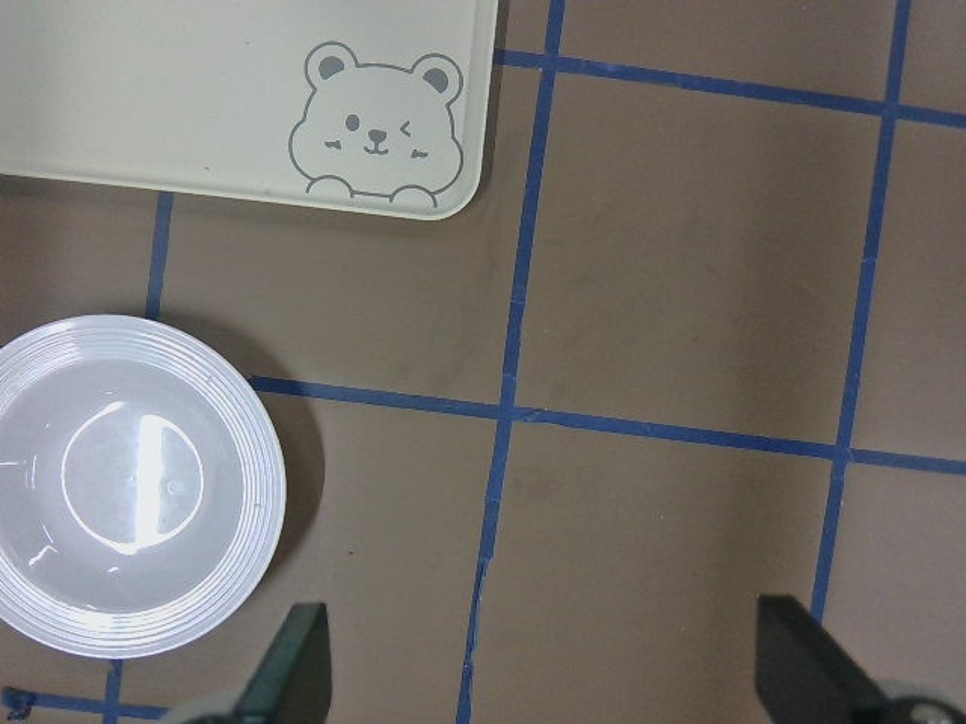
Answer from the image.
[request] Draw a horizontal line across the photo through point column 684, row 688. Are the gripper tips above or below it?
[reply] above
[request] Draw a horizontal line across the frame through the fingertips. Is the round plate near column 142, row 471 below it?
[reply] no
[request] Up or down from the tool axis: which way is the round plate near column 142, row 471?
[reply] down
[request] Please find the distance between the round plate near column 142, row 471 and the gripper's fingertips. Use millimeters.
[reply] 399
